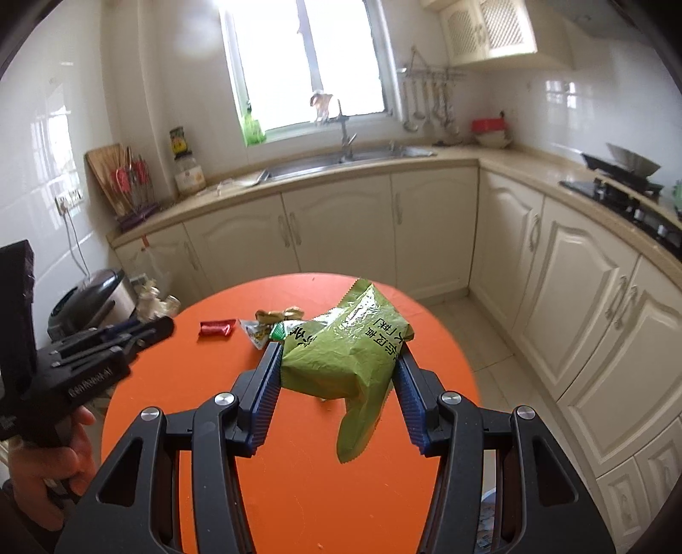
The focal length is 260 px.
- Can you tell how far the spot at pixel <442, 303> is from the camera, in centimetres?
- 123.9 cm
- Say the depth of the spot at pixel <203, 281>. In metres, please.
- 0.996 m
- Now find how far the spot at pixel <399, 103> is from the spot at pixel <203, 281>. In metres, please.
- 1.310 m
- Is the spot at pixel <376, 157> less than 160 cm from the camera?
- yes
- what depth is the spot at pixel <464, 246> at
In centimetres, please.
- 107.0 cm
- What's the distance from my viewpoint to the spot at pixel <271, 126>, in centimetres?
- 123.8 cm
